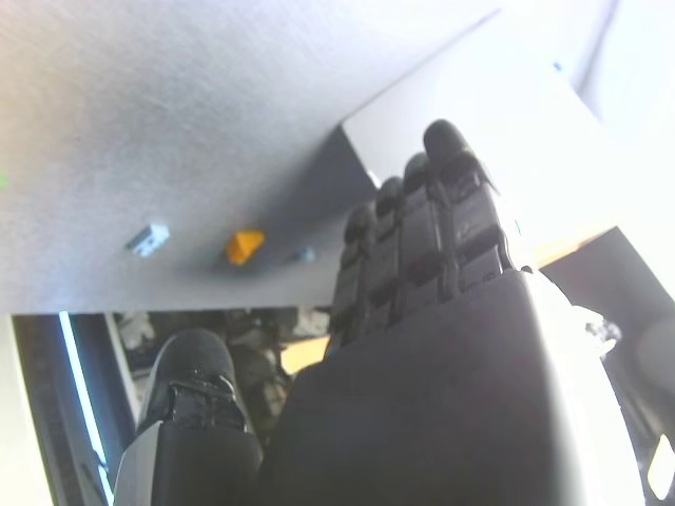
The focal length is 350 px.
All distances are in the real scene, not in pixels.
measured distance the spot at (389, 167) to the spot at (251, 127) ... 10.2 cm
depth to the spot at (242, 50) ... 18.9 cm
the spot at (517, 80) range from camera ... 23.5 cm
